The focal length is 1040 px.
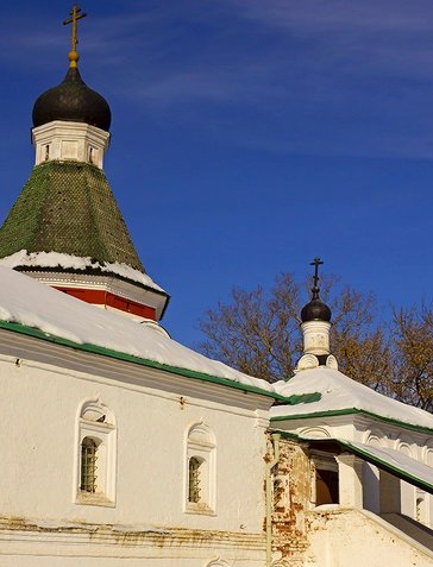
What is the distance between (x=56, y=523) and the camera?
45.4 ft

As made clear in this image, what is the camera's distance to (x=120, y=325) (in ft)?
57.5

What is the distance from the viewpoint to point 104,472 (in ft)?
49.2

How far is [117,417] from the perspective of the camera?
15.4 metres

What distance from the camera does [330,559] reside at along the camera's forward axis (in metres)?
19.3

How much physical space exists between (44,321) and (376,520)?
8090 millimetres

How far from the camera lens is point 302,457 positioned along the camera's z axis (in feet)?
64.6

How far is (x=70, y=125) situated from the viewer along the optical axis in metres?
25.6

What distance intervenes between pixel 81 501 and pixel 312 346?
15.7 metres

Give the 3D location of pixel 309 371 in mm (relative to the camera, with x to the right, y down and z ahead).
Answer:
(2247, 2118, 24861)

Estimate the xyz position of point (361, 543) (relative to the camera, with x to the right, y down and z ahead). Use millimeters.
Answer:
(2689, 4841, 19018)

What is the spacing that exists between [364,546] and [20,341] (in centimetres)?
852

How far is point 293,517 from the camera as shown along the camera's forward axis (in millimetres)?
19161

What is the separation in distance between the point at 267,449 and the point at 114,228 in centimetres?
794

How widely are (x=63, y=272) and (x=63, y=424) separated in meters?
8.88

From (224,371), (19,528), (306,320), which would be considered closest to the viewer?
(19,528)

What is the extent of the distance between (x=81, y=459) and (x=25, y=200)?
11626mm

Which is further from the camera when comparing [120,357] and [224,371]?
[224,371]

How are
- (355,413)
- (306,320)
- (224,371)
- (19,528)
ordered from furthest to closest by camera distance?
(306,320), (355,413), (224,371), (19,528)

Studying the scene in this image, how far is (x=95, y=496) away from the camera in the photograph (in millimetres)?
14755

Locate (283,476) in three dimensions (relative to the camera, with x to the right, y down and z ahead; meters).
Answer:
(1.25, 3.59, 19.13)

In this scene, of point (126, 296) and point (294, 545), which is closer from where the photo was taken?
point (294, 545)

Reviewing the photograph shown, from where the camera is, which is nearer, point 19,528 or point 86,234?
point 19,528
